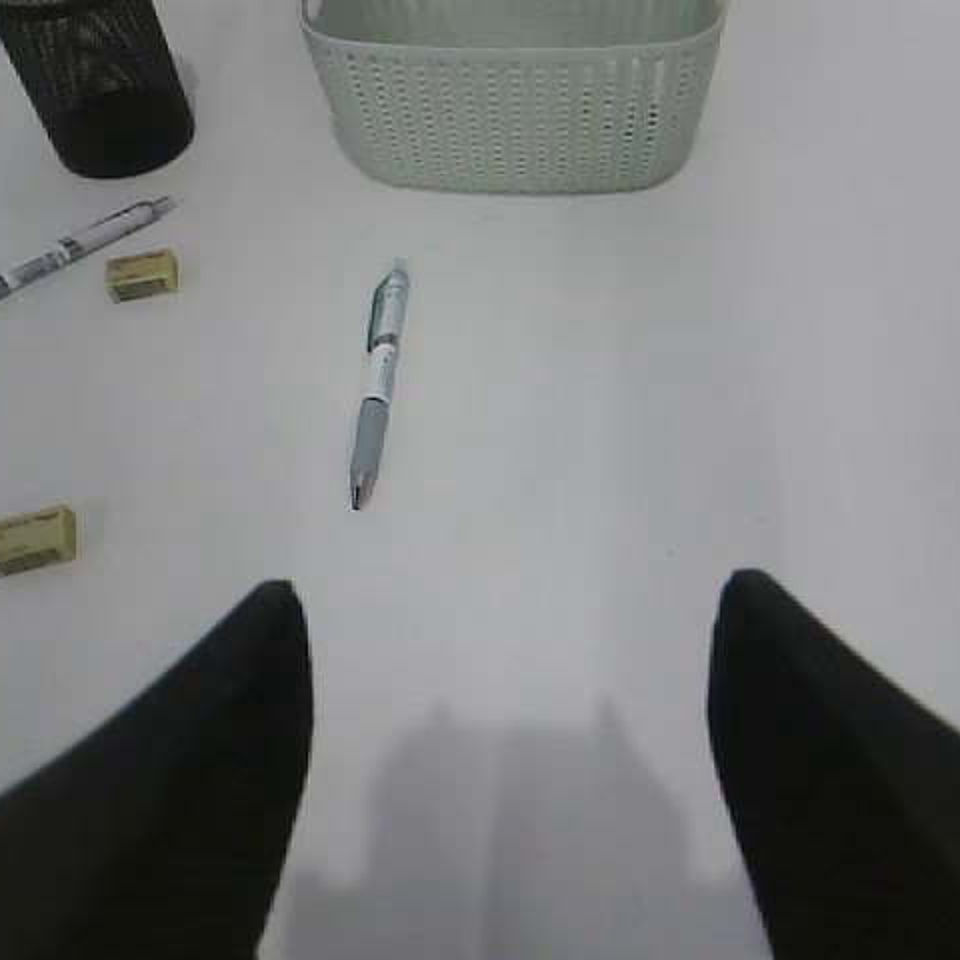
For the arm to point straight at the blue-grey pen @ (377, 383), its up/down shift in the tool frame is 81 millimetres down.
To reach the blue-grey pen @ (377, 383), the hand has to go left.
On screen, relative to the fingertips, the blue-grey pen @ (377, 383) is higher.
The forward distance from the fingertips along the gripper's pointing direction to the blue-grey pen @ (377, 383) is 304 millimetres.
